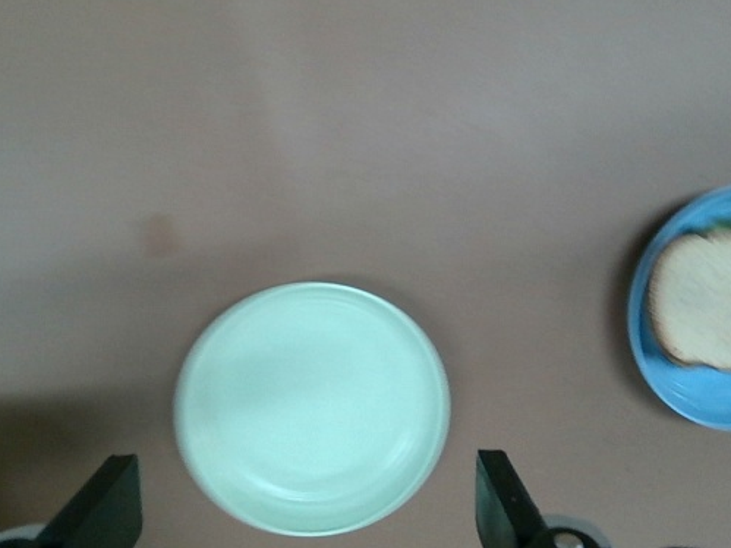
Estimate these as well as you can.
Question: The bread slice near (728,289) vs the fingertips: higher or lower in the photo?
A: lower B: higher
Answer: B: higher

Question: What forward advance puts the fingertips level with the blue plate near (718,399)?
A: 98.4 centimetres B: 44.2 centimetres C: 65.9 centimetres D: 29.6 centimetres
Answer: D: 29.6 centimetres

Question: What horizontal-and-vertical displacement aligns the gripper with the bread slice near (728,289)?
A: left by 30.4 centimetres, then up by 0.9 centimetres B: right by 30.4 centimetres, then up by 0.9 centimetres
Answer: B: right by 30.4 centimetres, then up by 0.9 centimetres

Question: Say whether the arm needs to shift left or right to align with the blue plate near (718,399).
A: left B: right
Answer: B: right

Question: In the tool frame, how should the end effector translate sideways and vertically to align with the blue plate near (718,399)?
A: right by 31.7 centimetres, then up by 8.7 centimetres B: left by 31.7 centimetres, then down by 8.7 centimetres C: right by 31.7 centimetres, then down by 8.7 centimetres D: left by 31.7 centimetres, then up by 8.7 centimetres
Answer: C: right by 31.7 centimetres, then down by 8.7 centimetres

